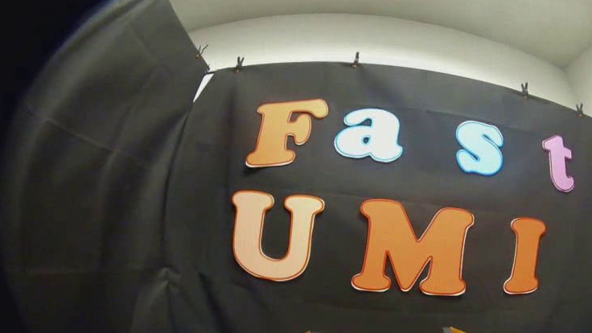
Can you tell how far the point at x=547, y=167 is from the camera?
I'd say 615 mm.
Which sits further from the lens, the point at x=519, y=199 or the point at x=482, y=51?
The point at x=482, y=51 is further away.
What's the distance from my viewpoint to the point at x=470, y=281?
Close to 551 mm.
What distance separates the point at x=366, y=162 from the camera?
The camera is 800 mm from the point at x=366, y=162.
